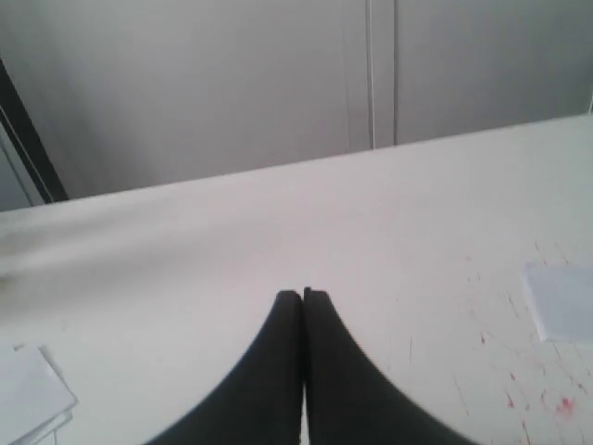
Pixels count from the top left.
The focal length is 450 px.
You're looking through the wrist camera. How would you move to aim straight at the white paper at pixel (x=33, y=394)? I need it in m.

0.250 m left, 0.252 m down

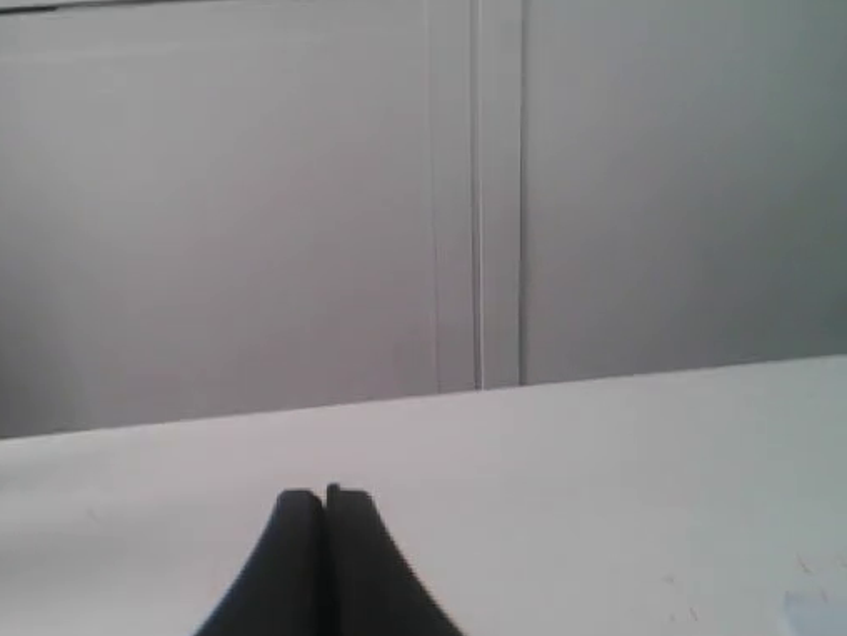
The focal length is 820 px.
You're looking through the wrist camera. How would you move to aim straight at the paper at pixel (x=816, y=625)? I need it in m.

0.260 m right, 0.222 m down

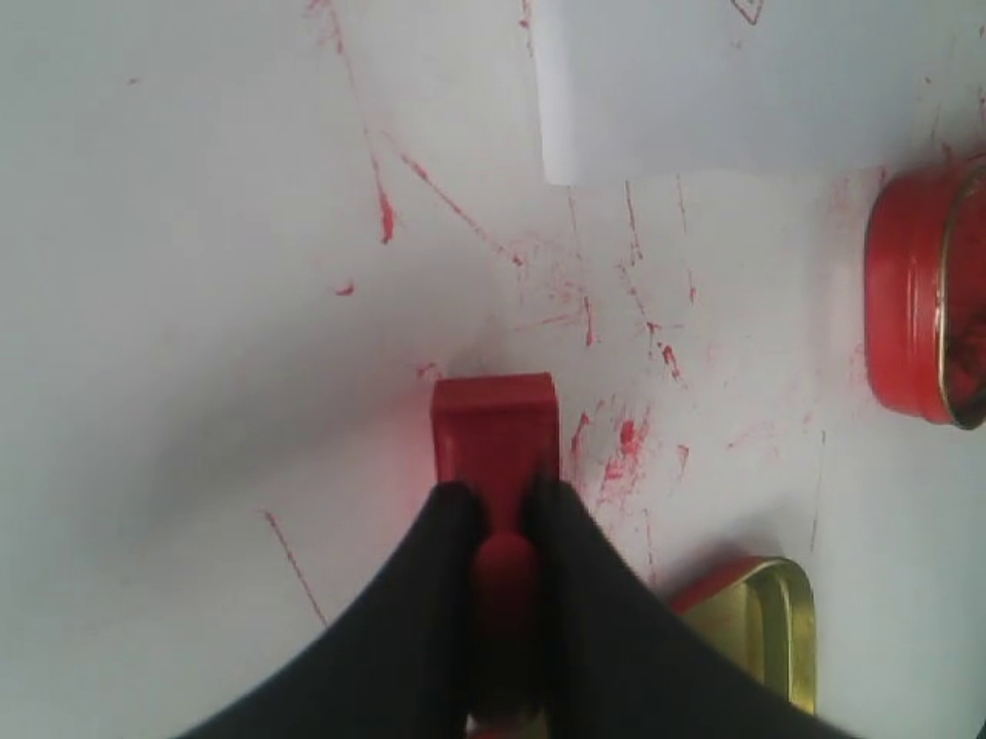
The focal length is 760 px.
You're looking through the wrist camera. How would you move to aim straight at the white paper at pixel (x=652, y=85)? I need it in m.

0.033 m right, 0.065 m up

